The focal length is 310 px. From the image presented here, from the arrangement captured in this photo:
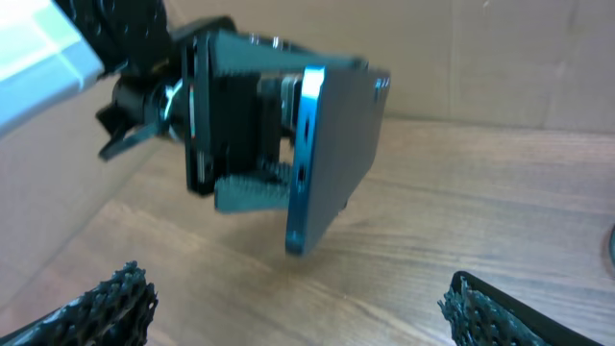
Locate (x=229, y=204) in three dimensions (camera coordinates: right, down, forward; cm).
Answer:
(-4.7, 2.0, 19.4)

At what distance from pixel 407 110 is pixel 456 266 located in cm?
32.2

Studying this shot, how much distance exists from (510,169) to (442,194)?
0.362 feet

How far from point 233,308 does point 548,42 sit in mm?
593

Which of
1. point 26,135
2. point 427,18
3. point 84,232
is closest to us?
point 427,18

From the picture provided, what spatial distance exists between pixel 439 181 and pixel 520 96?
0.597 feet

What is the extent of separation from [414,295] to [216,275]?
32.3cm

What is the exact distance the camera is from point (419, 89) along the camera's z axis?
0.571 meters

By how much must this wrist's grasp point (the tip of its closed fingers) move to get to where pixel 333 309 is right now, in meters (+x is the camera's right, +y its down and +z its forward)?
(0.041, 0.157, 0.337)

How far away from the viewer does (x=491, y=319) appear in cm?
7.5

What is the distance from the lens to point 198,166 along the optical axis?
20.3 cm

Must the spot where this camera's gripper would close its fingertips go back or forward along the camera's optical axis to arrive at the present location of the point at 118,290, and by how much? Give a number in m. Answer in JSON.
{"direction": "back", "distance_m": 0.019}

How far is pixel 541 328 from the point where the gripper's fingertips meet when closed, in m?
0.058

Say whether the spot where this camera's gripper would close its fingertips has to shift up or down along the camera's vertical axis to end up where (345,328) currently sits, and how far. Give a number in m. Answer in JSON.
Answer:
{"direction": "down", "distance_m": 0.173}

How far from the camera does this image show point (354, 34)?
0.552m

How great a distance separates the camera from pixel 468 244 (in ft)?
1.410

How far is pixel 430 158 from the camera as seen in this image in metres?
0.552

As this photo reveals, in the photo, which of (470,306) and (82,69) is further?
(82,69)

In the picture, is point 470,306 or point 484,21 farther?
point 484,21

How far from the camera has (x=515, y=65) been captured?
0.461 m

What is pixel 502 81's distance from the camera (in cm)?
48.7

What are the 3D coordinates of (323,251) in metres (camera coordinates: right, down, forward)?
(0.030, 0.127, 0.499)

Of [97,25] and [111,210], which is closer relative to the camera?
[97,25]

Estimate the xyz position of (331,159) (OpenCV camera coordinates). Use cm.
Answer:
(1.1, -0.5, 13.1)

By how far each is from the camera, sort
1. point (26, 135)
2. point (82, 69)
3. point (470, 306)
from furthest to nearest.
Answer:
point (26, 135) → point (82, 69) → point (470, 306)

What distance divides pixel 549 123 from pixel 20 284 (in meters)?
1.097

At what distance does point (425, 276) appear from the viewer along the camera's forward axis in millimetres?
421
